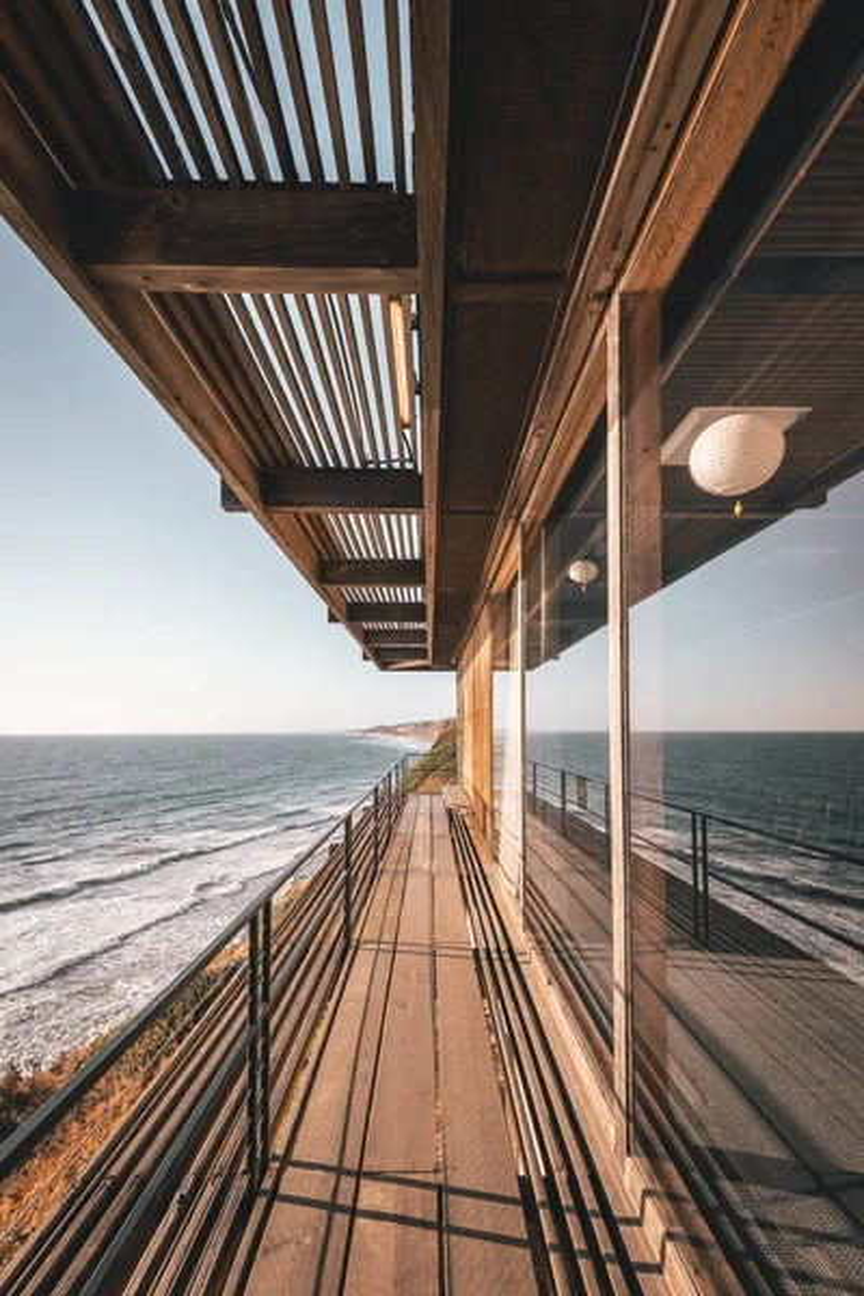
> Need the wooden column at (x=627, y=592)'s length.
9.6 feet
